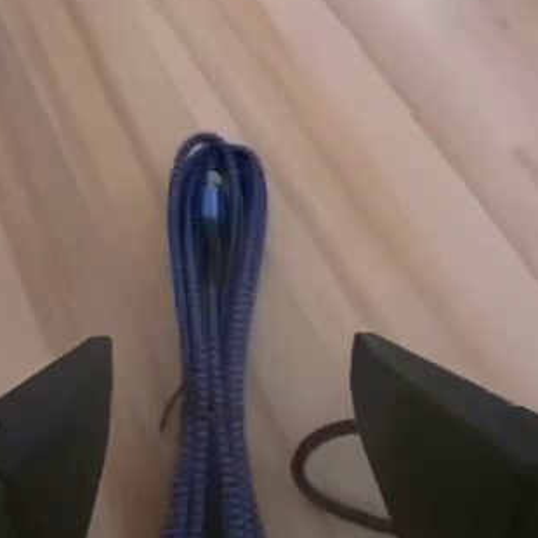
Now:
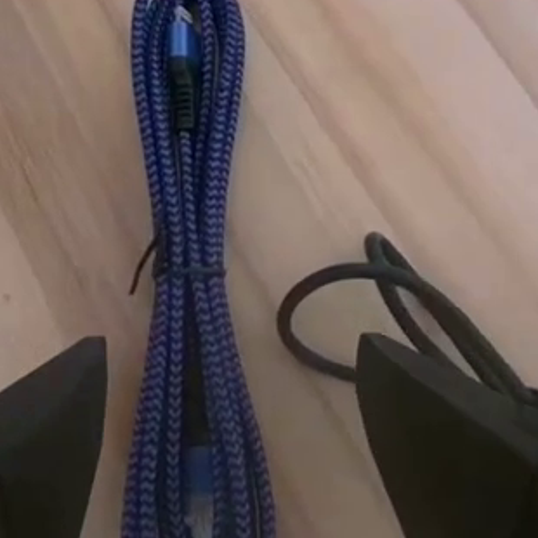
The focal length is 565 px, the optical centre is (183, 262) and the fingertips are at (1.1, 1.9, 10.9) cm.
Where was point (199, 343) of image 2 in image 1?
[221, 487]
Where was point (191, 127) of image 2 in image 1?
[219, 280]
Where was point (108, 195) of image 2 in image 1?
[143, 340]
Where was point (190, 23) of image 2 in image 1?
[220, 186]
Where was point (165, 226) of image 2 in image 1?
[193, 370]
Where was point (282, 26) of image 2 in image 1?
[304, 195]
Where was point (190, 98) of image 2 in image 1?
[218, 255]
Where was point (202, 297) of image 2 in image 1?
[224, 441]
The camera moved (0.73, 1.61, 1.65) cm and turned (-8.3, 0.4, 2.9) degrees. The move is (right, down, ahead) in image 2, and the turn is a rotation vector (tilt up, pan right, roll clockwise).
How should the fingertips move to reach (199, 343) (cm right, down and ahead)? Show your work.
Same point in image 1: (221, 487)
Lens distortion: small
With the camera's turn undone = (221, 487) rotated by (8.3, -0.4, -2.9) degrees = (224, 395)
Parallax in y = 395 - 343 = 52 px
Pixels from centre = 395 - 262 = 133 px
Depth = (focal length * move down - pixels from centre * move ahead) / parallax = (565 * 1.61 - 133 * 1.65) / 52 = (909.65 - 219.45) / 52 = 690.2 / 52 = 13.3 cm
Right of the camera = (x - centre x) * depth / focal length = (199 - 183) * 13.3 / 565 = 0.4 cm
Down from the camera = (y - centre y) * depth / focal length = (343 - 262) * 13.3 / 565 = 1.9 cm
From the fingertips = (right, down, depth) - fingertips = (0.4, 1.9, 13.3) - (1.1, 1.9, 10.9) = (-0.7, 0.0, 2.4) cm
Is that point where the fingertips would close? no
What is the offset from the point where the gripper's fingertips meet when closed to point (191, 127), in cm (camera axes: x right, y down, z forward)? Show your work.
Same point in image 1: (219, 280)
Lens distortion: small
With the camera's turn undone = (219, 280) rotated by (8.3, -0.4, -2.9) degrees = (214, 196)
Parallax in y = 196 - 127 = 69 px
Pixels from centre = 196 - 262 = -66 px
Depth = (focal length * move down - pixels from centre * move ahead) / parallax = (565 * 1.61 - (-66) * 1.65) / 69 = (909.65 - (-108.9)) / 69 = 1018.55 / 69 = 14.8 cm
Right of the camera = (x - centre x) * depth / focal length = (191 - 183) * 14.8 / 565 = 0.2 cm
Down from the camera = (y - centre y) * depth / focal length = (127 - 262) * 14.8 / 565 = -3.5 cm
From the fingertips = (right, down, depth) - fingertips = (0.2, -3.5, 14.8) - (1.1, 1.9, 10.9) = (-0.9, -5.4, 3.9) cm
Is that point where the fingertips would close? no
